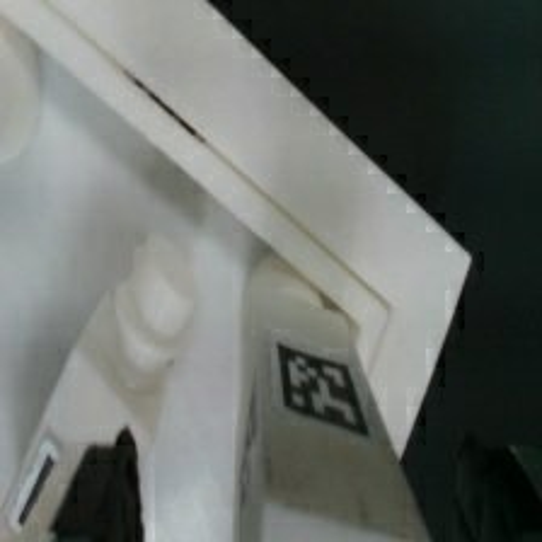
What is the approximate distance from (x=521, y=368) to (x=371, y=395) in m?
0.11

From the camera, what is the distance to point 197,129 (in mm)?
114

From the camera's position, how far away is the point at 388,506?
0.07m

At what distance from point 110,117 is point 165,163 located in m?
0.02

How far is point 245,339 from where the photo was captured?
0.448ft

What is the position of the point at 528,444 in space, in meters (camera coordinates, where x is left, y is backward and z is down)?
(-0.116, -0.175, 0.046)

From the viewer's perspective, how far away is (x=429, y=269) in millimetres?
128

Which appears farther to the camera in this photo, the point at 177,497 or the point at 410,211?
the point at 177,497

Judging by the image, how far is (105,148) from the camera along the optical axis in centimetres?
13.8

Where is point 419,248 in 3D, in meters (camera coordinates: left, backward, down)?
(-0.048, -0.126, -0.003)

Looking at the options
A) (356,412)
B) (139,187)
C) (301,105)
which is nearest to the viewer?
(356,412)

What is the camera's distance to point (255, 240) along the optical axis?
147mm

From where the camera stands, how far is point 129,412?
0.402ft

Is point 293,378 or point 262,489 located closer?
point 262,489

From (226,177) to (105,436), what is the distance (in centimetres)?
6.1

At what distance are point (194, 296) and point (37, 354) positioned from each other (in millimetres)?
68

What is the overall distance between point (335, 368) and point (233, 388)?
0.07 meters

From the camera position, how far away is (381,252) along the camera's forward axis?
12.5 cm

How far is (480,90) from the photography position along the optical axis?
0.15 meters

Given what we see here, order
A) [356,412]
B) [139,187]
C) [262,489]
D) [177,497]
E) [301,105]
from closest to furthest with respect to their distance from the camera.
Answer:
[262,489]
[356,412]
[301,105]
[139,187]
[177,497]

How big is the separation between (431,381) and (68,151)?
0.15 metres

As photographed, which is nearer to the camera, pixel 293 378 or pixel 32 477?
pixel 293 378

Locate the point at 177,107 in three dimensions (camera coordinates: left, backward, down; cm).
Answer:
(2.9, -11.3, -2.6)
